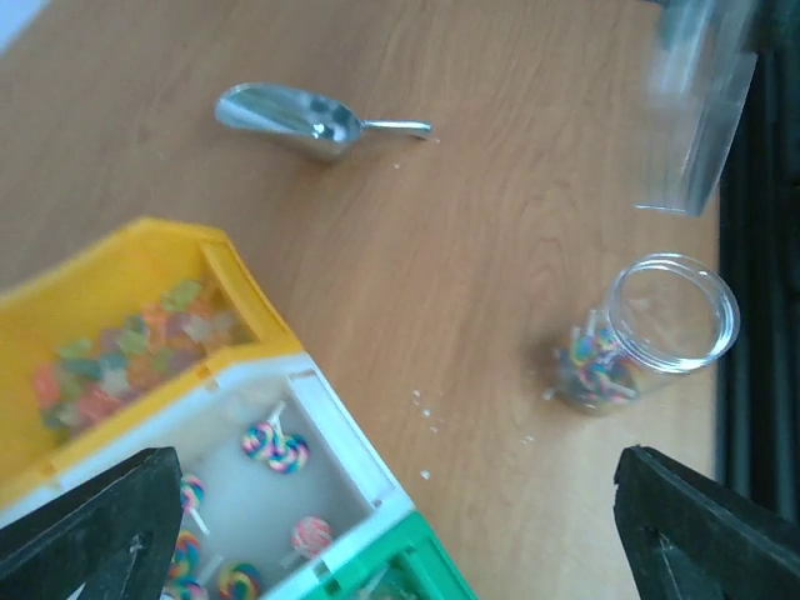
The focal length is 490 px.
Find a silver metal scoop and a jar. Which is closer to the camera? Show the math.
Silver metal scoop: pixel (304, 119), depth: about 41.0 cm
Jar: pixel (618, 349), depth: about 26.2 cm
Comparison: 26.2 < 41.0
Closer: jar
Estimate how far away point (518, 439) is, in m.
0.335
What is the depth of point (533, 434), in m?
0.336
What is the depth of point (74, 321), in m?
0.330
